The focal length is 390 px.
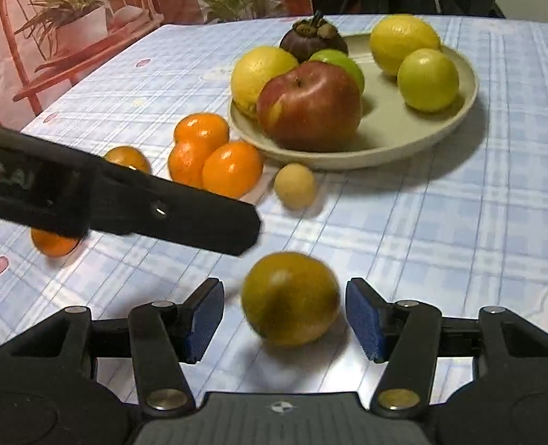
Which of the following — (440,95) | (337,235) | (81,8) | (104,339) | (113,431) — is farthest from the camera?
(81,8)

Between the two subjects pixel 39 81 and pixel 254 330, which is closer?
pixel 254 330

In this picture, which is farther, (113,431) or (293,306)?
(293,306)

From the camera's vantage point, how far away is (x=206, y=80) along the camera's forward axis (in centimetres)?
41.2

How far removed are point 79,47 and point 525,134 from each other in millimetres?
1005

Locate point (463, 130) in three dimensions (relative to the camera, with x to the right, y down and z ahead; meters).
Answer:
(0.134, -0.063, 0.250)

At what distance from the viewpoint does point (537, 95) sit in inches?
10.08

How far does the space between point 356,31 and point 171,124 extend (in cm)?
24.1

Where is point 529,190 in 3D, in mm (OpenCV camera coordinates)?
(151, -16, 198)

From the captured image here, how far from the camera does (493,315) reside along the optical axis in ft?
0.271

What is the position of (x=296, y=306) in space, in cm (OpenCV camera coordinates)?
(0.8, 3.0, 13.8)

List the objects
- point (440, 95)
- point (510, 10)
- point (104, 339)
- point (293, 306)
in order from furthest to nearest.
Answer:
point (510, 10), point (440, 95), point (293, 306), point (104, 339)

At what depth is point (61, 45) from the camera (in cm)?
82.8

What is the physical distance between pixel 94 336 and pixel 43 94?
1022 millimetres

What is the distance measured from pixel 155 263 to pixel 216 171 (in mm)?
69

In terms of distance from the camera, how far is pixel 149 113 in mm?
392

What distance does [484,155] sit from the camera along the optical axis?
228mm

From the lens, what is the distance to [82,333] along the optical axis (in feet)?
0.248

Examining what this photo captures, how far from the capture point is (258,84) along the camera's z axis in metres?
0.275

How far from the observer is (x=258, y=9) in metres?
1.083

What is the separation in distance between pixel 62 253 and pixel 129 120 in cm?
18.7

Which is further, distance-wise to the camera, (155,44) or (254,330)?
(155,44)
